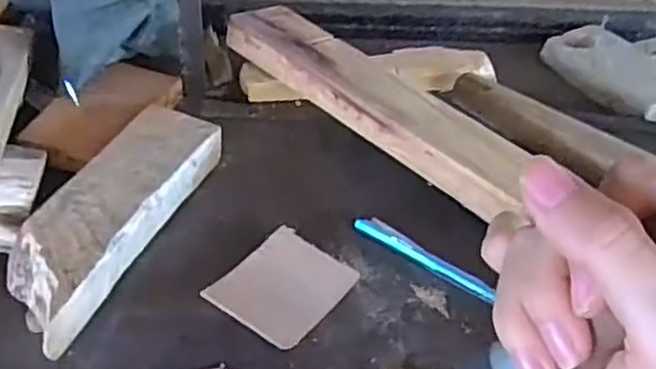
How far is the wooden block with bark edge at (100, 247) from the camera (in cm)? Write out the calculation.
Edges: (200, 119), (29, 329)
True size ≈ 16.4 cm
Apparent size = √((200 − 29)² + (329 − 119)²) = 271 px
Focal length ≈ 720 px
Distance = focal length × true size ÷ apparent size = 720 × 16.4 ÷ 271 = 43.6 cm
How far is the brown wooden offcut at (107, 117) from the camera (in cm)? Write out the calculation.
Edges: (49, 164), (179, 77)
True size ≈ 11.2 cm
Apparent size = √((179 − 49)² + (164 − 77)²) = 156 px
Distance = focal length × true size ÷ apparent size = 720 × 11.2 ÷ 156 = 51.7 cm
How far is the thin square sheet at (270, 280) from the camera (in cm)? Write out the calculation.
Edges: (200, 294), (359, 275)
True size ≈ 9.2 cm
Apparent size = √((359 − 200)² + (294 − 275)²) = 160 px
Distance = focal length × true size ÷ apparent size = 720 × 9.2 ÷ 160 = 41.4 cm
